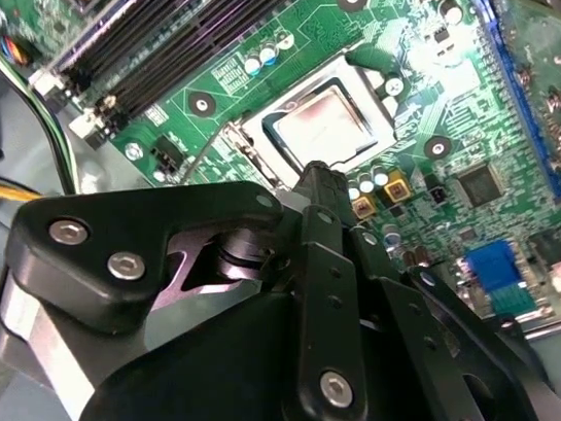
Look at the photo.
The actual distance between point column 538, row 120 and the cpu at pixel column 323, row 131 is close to 8.3 cm.
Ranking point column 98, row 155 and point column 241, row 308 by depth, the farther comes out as point column 98, row 155.
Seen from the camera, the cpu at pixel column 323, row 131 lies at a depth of 17.6 cm.
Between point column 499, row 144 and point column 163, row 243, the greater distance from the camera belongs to point column 499, row 144.
